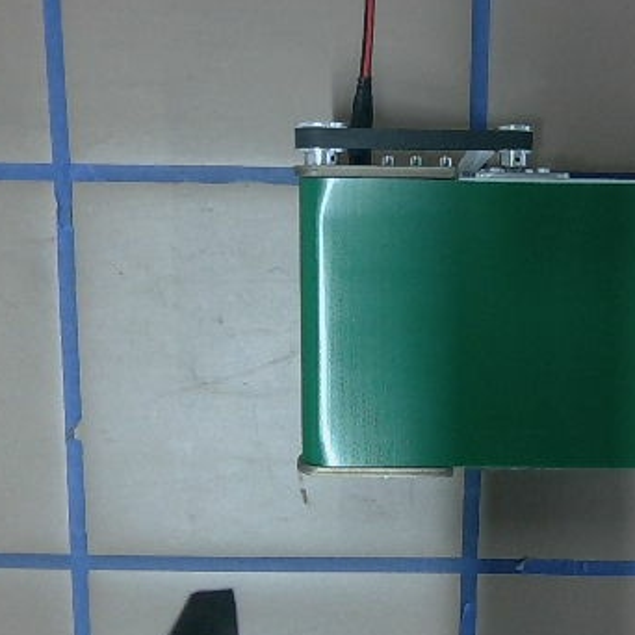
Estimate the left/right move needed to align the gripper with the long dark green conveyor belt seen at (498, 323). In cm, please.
2.2cm to the right
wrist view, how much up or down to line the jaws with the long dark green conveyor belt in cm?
1.1cm up
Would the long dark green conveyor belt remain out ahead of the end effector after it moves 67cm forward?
no
